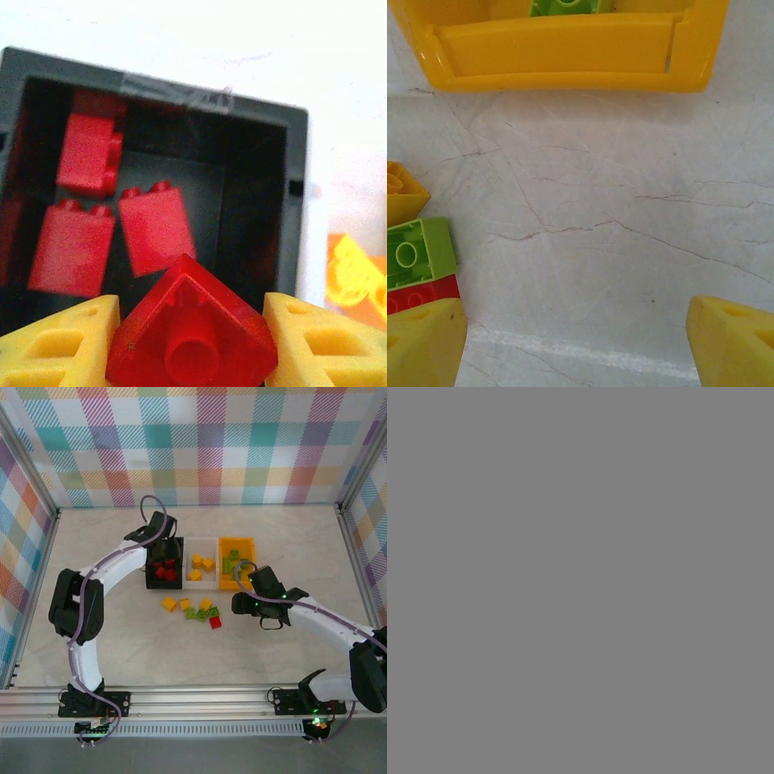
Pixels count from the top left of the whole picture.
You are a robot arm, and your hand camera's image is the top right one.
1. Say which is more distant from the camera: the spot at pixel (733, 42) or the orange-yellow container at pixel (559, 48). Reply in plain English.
Comparing how far the spot at pixel (733, 42) and the orange-yellow container at pixel (559, 48) are from the camera, the farther is the spot at pixel (733, 42).
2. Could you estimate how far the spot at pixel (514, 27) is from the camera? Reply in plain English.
The spot at pixel (514, 27) has a depth from the camera of 11.9 cm.
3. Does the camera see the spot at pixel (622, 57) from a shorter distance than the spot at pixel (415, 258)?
yes
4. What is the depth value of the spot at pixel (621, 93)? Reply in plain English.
Looking through the camera, the spot at pixel (621, 93) is about 15.6 cm away.
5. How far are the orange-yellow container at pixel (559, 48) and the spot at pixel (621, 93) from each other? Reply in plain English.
The distance from the orange-yellow container at pixel (559, 48) to the spot at pixel (621, 93) is 4.6 cm.
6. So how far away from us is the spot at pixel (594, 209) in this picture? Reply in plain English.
The spot at pixel (594, 209) has a depth from the camera of 15.8 cm.
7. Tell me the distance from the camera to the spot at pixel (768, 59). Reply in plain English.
The scene depth at the spot at pixel (768, 59) is 14.1 cm.
